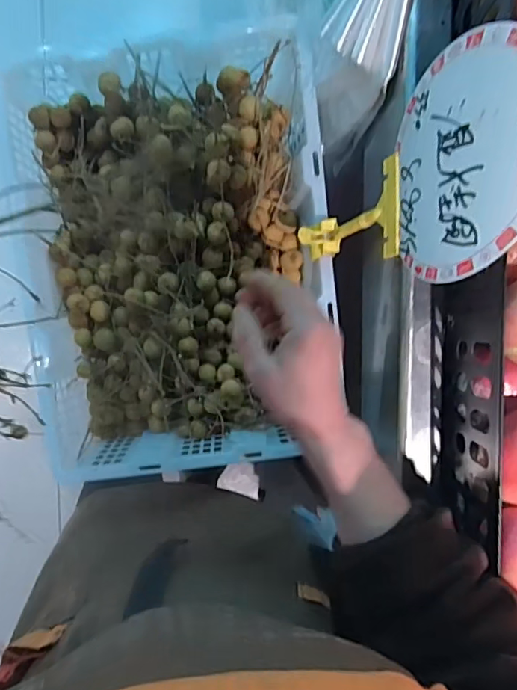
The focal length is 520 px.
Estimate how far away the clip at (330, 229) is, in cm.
51.5
